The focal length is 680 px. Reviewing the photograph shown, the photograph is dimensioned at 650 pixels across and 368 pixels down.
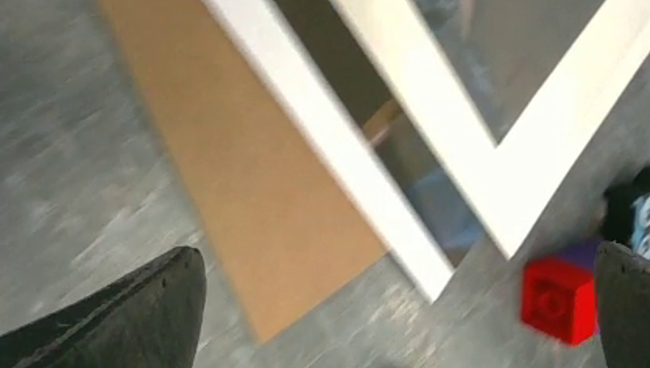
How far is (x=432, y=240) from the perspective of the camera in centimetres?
27.7

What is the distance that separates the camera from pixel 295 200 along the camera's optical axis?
233 millimetres

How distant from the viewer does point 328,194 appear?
0.241 metres

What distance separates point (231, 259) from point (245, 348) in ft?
0.113

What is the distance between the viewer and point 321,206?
240 mm

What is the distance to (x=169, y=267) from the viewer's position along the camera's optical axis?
0.438 ft

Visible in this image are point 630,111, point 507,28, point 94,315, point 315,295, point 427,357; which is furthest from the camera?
point 630,111

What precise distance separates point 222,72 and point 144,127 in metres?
0.028

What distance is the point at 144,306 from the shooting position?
0.389ft

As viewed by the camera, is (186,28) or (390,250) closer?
(186,28)

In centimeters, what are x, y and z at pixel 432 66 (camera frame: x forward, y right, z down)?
(25.5, 4.1, -4.5)

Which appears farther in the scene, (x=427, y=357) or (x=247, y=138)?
(x=427, y=357)

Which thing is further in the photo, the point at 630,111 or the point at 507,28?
the point at 630,111

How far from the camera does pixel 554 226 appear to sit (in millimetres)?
329

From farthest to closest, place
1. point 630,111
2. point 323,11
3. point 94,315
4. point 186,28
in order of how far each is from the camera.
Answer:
point 630,111 > point 323,11 > point 186,28 > point 94,315

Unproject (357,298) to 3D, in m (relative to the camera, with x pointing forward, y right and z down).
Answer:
(0.262, 0.013, 0.044)

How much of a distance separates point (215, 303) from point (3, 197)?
0.073 metres

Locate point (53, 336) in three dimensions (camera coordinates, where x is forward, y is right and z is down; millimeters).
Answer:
(100, -38, 21)

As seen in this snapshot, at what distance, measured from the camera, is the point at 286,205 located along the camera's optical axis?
0.231m

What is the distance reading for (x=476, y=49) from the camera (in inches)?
10.48

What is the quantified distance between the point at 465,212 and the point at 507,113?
4.7cm

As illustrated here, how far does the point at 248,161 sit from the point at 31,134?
0.063 meters

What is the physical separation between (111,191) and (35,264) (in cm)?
2.7
